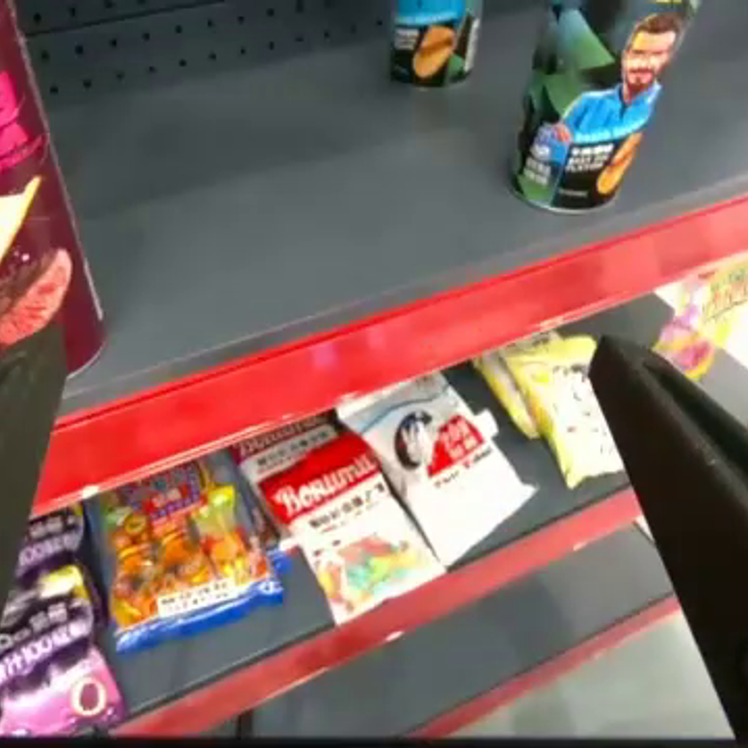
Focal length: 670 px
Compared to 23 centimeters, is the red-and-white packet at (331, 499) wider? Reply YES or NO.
NO.
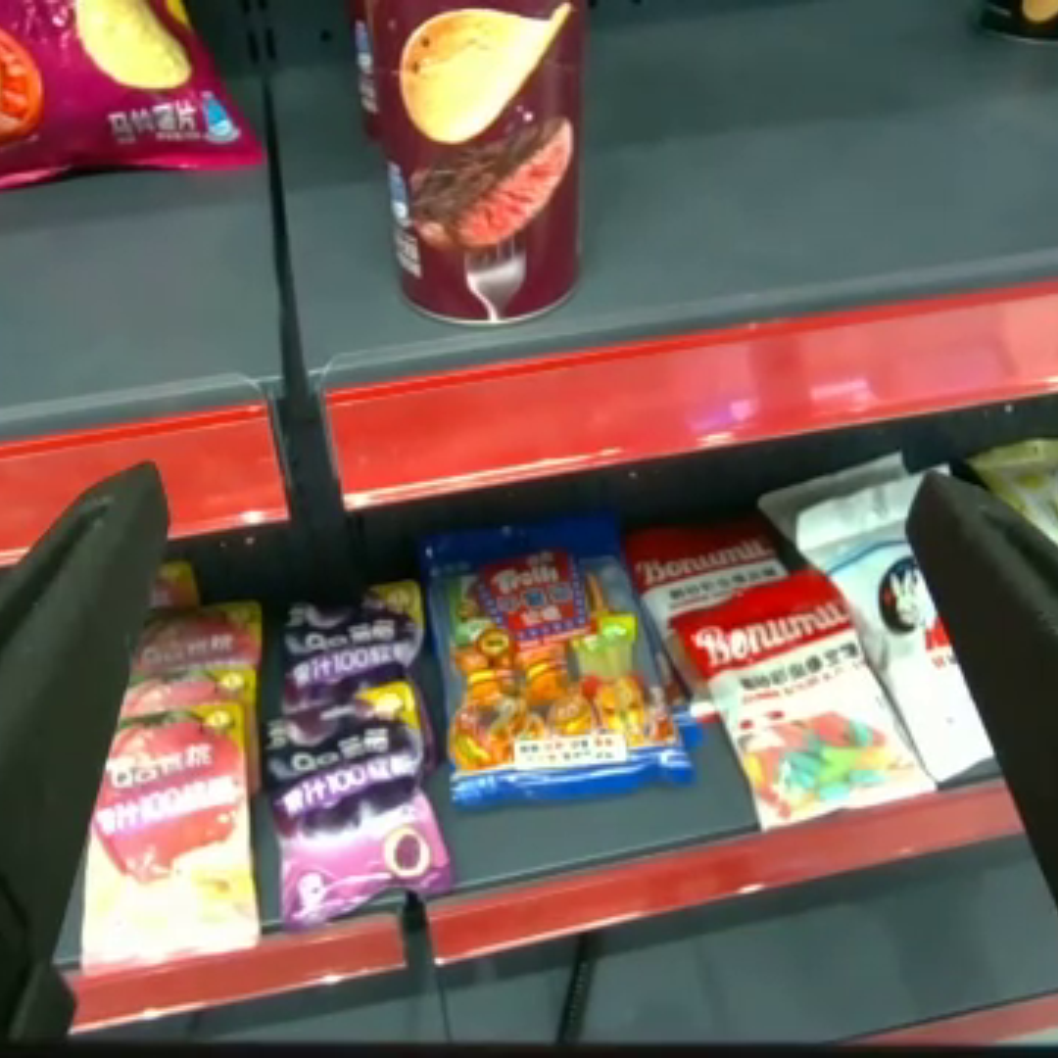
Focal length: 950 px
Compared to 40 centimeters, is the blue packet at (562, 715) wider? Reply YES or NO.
NO.
